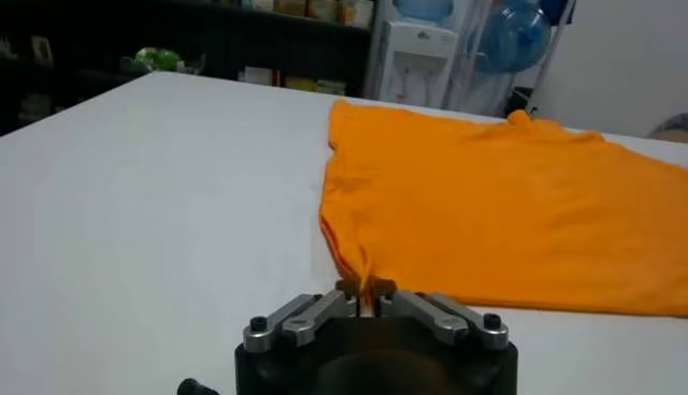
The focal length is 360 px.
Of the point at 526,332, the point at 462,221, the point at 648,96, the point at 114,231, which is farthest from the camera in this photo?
the point at 648,96

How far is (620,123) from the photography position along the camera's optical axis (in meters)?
2.019

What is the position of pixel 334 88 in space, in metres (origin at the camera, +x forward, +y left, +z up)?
(1.821, 0.048, 0.589)

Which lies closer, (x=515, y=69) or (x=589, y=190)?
(x=589, y=190)

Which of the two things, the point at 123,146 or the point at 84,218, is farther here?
the point at 123,146

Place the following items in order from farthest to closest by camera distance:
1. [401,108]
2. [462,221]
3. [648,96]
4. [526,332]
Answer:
[648,96], [401,108], [462,221], [526,332]

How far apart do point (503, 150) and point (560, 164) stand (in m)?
0.079

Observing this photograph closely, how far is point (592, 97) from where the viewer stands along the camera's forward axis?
1.943m

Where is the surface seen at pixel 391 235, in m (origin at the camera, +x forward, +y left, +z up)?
(0.295, -0.039, -0.027)

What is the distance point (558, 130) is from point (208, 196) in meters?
0.609

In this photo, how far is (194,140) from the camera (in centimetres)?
40.8

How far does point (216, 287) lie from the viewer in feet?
0.737

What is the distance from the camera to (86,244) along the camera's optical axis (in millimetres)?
240

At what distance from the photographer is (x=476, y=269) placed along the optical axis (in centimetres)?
27.2

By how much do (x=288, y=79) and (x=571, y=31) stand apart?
1.460 m

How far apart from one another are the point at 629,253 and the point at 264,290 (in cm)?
32.4

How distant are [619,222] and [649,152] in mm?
380

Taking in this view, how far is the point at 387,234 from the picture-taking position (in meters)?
0.296

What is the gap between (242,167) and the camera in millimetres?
365

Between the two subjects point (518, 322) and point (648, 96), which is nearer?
point (518, 322)

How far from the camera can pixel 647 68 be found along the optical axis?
186.6cm

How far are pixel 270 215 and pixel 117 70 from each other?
188.3 cm

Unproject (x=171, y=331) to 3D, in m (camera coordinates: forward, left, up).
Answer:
(0.193, 0.095, -0.070)
